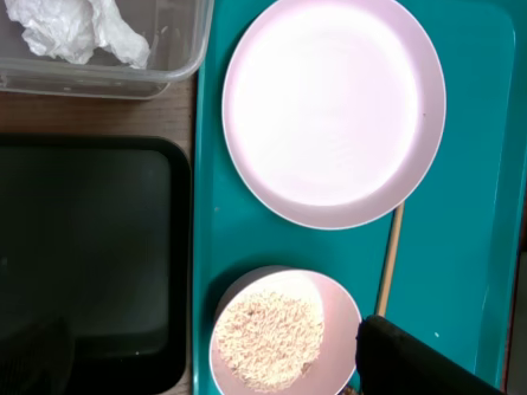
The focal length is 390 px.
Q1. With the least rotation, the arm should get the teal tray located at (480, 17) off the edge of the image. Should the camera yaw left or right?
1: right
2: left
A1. 2

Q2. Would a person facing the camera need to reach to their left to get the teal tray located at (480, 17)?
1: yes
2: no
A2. 1

